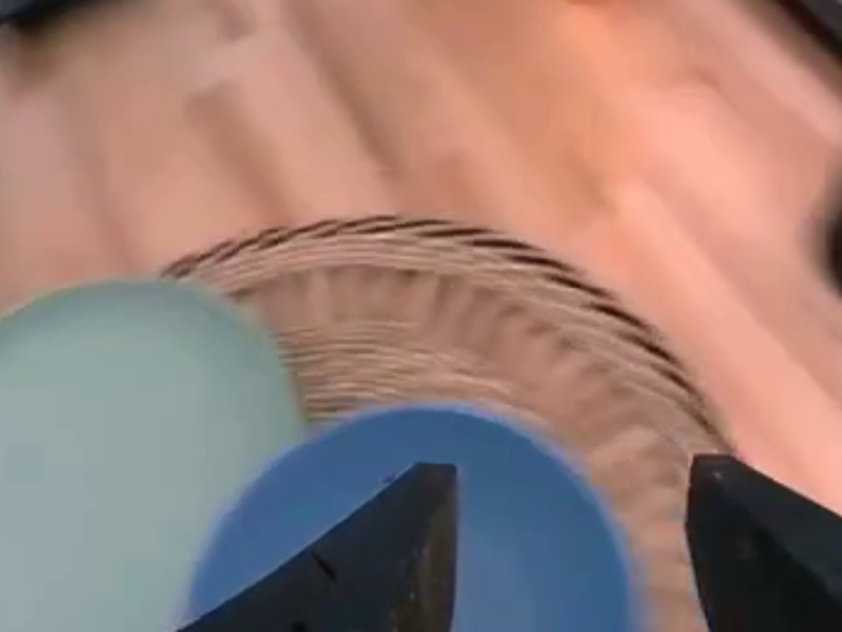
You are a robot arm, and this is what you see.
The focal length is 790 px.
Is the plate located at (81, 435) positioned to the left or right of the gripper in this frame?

left

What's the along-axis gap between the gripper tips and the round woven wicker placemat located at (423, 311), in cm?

27.1 cm

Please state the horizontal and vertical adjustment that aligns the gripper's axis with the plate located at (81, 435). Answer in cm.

left: 20.9 cm, down: 11.3 cm

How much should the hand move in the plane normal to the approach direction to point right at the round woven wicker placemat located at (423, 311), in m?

left: 0.052 m, down: 0.066 m

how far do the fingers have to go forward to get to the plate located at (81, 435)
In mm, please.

229 mm

